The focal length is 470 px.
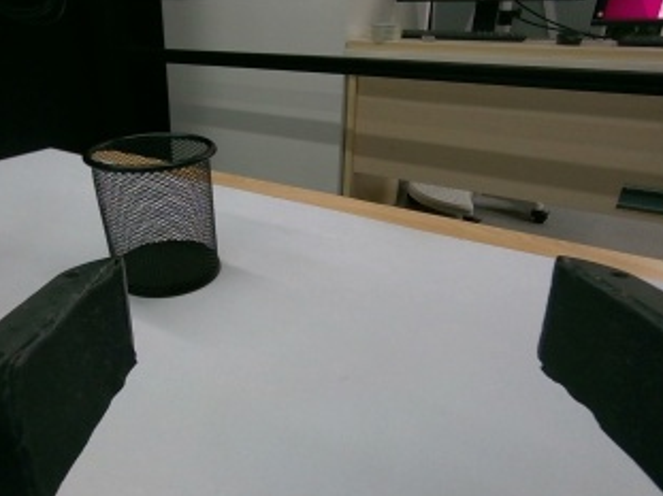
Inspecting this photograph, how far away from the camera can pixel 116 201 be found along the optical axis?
29.0 cm

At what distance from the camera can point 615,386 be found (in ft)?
0.27

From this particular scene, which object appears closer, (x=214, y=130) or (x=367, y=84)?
(x=367, y=84)

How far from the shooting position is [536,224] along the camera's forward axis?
2017 mm

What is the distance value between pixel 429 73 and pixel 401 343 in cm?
93.9

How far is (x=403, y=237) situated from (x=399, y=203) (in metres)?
1.74

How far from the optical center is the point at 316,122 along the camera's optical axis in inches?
61.21

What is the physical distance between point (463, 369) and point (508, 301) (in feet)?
0.30

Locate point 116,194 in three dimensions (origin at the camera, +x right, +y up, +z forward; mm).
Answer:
(-139, 34, 288)

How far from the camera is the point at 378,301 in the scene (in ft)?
1.09

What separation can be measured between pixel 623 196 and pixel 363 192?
2.627 feet

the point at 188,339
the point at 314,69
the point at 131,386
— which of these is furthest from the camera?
the point at 314,69

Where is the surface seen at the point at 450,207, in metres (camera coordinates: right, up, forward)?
(0.488, 0.167, 1.955)

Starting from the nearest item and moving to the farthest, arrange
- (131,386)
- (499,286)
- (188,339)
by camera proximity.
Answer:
(131,386), (188,339), (499,286)

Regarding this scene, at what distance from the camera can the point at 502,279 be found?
36.7cm

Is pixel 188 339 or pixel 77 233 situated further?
pixel 77 233

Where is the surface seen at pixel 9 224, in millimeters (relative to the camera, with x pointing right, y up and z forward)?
(-309, 23, 418)

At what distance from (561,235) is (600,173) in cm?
70.4

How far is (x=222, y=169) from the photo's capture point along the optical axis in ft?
5.89

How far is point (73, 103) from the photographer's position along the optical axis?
1.49 m

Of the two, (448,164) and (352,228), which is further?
(448,164)

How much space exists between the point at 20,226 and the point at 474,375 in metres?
0.41

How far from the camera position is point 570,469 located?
21.3 cm
